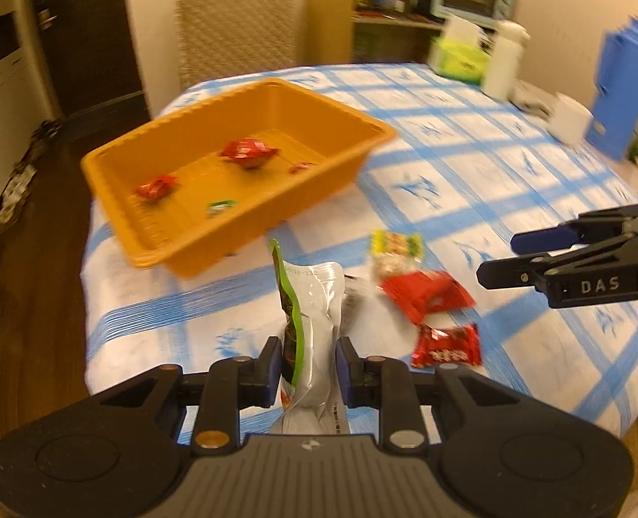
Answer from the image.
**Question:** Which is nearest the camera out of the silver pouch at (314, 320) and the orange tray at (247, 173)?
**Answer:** The silver pouch

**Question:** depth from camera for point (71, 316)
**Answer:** 1022 millimetres

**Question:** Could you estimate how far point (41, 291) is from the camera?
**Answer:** 1077 millimetres

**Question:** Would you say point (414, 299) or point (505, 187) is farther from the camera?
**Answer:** Point (505, 187)

